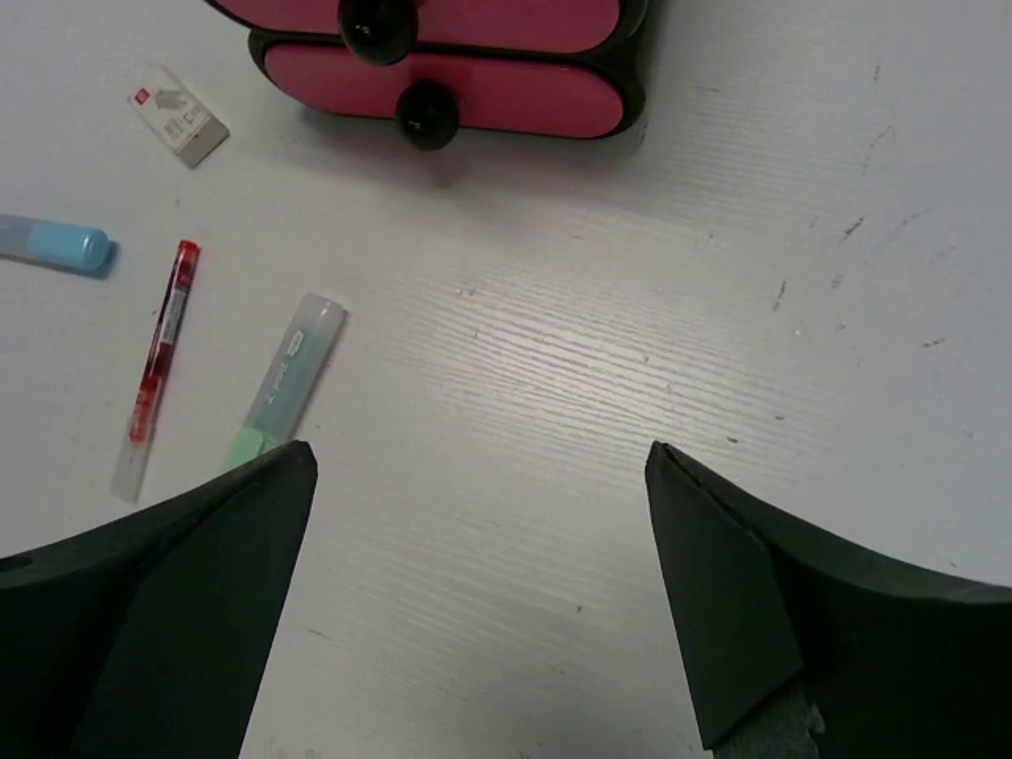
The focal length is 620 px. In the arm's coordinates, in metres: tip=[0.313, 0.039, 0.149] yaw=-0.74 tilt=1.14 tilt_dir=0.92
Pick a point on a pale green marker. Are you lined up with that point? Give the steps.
Pale green marker: pixel (282, 396)
Going straight down, the gripper lands at: (553, 496)
Offset right in the picture ≈ -0.131 m
Offset up in the picture ≈ 0.048 m
Picture right, in the arm's axes = (cos(yaw), sin(yaw)) = (cos(-0.74), sin(-0.74)) = (0.738, -0.674)
Picture up, in the arm's axes = (-sin(yaw), cos(yaw)) = (0.674, 0.738)
Move = offset right × picture right + offset up × picture up = -0.131 × (0.738, -0.674) + 0.048 × (0.674, 0.738) = (-0.064, 0.124) m
New position = tip + move = (0.313, 0.039) + (-0.064, 0.124) = (0.249, 0.163) m
Length of the move = √((-0.064)² + 0.124²) = 0.140 m
Lined up (within 0.02 m)? 0.140 ≥ 0.02, so no
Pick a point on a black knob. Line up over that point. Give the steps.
Black knob: pixel (377, 27)
Going straight down, the gripper lands at: (553, 496)
Offset right in the picture ≈ -0.051 m
Offset up in the picture ≈ 0.165 m
Picture right, in the arm's axes = (cos(yaw), sin(yaw)) = (cos(-0.74), sin(-0.74)) = (0.738, -0.674)
Picture up, in the arm's axes = (-sin(yaw), cos(yaw)) = (0.674, 0.738)
Move = offset right × picture right + offset up × picture up = -0.051 × (0.738, -0.674) + 0.165 × (0.674, 0.738) = (0.074, 0.156) m
New position = tip + move = (0.313, 0.039) + (0.074, 0.156) = (0.387, 0.195) m
Length of the move = √(0.074² + 0.156²) = 0.173 m
Lined up already (within 0.02 m)? 0.173 ≥ 0.02, so no
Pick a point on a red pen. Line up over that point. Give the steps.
Red pen: pixel (132, 465)
Going straight down, the gripper lands at: (553, 496)
Offset right in the picture ≈ -0.224 m
Offset up in the picture ≈ 0.017 m
Picture right, in the arm's axes = (cos(yaw), sin(yaw)) = (cos(-0.74), sin(-0.74)) = (0.738, -0.674)
Picture up, in the arm's axes = (-sin(yaw), cos(yaw)) = (0.674, 0.738)
Move = offset right × picture right + offset up × picture up = -0.224 × (0.738, -0.674) + 0.017 × (0.674, 0.738) = (-0.154, 0.164) m
New position = tip + move = (0.313, 0.039) + (-0.154, 0.164) = (0.159, 0.203) m
Length of the move = √((-0.154)² + 0.164²) = 0.225 m
Lined up already (within 0.02 m)? 0.225 ≥ 0.02, so no
